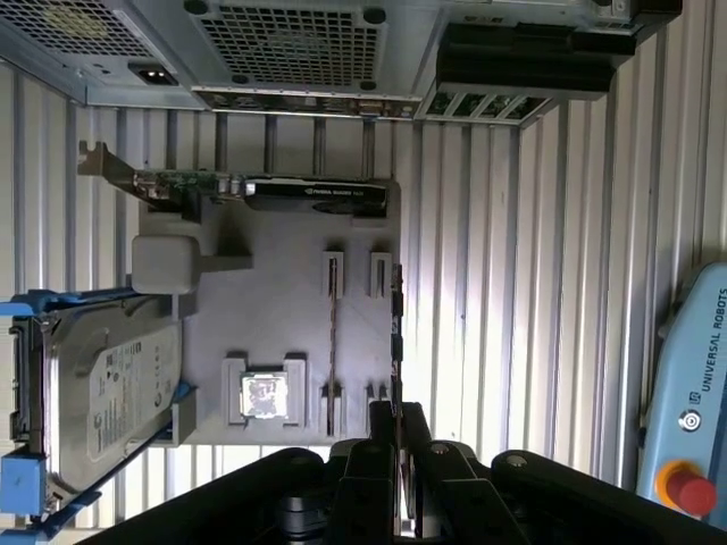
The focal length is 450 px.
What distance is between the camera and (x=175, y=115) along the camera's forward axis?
351 millimetres

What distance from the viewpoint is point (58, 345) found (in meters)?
0.21

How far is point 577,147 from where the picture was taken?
363 mm

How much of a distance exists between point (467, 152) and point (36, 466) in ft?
1.10

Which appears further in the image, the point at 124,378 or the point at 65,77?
the point at 65,77

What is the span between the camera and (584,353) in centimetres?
37.2

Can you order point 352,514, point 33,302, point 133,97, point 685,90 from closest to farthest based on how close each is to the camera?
point 352,514 → point 33,302 → point 133,97 → point 685,90

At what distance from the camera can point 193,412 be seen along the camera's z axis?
350 mm

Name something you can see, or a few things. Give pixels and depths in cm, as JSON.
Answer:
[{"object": "small square silver processor chip", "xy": [265, 399], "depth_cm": 34.7}, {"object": "long expansion card", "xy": [284, 193], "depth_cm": 28.0}, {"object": "silver-topped hard drive", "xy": [102, 385], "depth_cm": 24.6}, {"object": "matte grey moulded plastic tray", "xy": [284, 294], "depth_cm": 35.4}]

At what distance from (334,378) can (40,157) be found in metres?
0.29

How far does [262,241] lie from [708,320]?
34.8 centimetres

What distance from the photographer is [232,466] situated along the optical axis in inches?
14.45

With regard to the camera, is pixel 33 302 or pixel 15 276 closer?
pixel 33 302

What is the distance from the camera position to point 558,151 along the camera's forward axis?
36.3cm

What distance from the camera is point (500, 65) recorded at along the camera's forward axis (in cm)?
22.1

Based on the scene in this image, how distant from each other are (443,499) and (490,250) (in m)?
0.30

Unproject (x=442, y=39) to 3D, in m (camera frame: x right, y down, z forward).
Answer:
(0.038, -0.116, 0.218)

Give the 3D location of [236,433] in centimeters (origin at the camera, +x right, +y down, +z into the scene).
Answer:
(-10.2, 12.5, 35.8)
